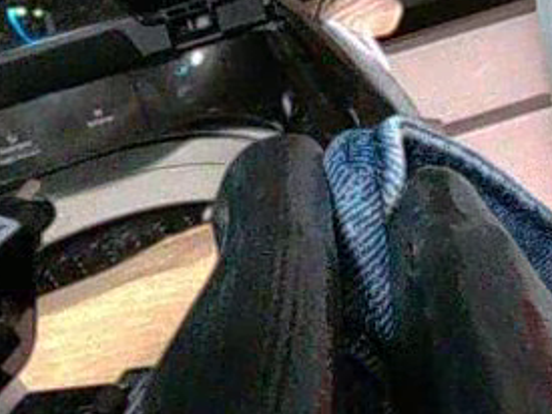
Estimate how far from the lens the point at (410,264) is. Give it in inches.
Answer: Somewhere near 3.0 inches.
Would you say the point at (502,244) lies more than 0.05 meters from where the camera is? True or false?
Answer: True
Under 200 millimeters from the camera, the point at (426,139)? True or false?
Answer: True
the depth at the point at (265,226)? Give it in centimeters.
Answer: 7.6 centimeters or so.
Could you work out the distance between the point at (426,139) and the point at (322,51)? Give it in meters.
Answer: I get 0.519 meters.
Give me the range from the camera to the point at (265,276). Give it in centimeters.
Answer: Maybe 7.0 centimeters.
